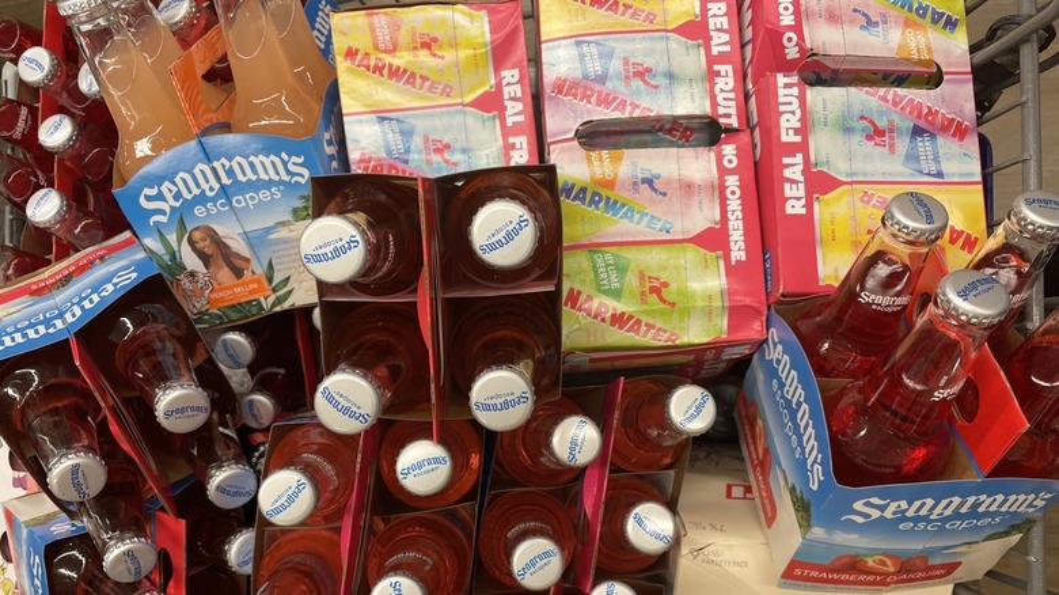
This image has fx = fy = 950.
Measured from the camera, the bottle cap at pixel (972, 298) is 0.371 meters away.
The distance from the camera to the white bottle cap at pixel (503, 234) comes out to 0.381 meters.
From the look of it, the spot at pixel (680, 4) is 0.518 meters from the camera.
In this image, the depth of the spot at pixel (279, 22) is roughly 0.501 meters.
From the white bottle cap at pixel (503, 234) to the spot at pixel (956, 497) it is 0.232 meters.
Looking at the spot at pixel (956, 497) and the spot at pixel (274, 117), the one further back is the spot at pixel (274, 117).
